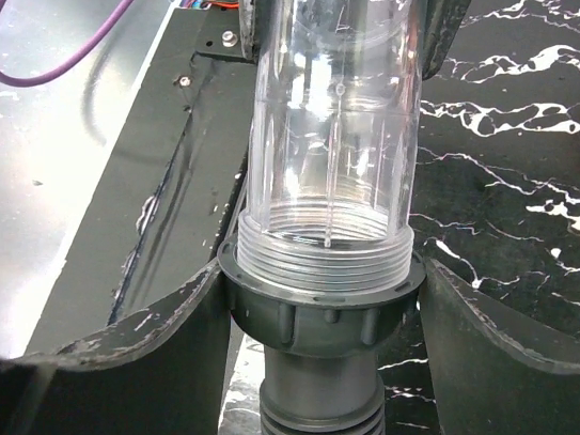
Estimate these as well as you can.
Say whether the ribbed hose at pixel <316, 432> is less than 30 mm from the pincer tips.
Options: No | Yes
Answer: No
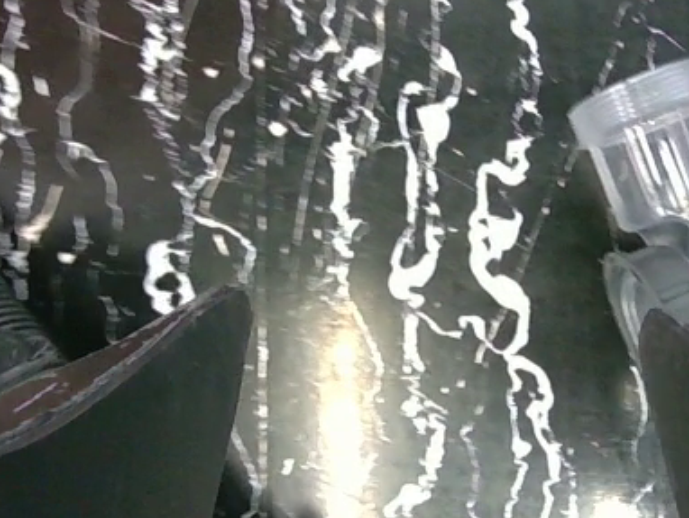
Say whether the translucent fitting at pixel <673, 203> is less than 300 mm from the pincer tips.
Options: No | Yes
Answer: Yes
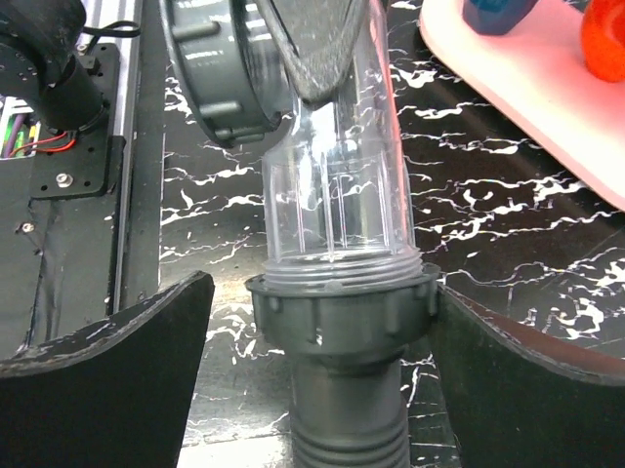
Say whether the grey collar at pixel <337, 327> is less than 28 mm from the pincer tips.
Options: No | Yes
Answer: No
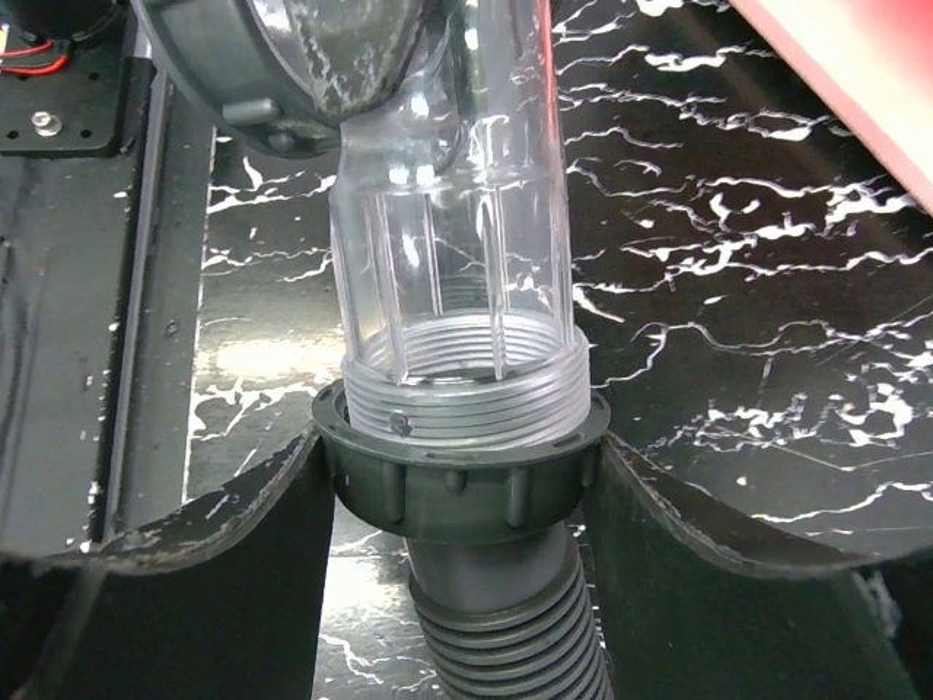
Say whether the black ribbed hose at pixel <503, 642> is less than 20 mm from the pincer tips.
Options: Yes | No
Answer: No
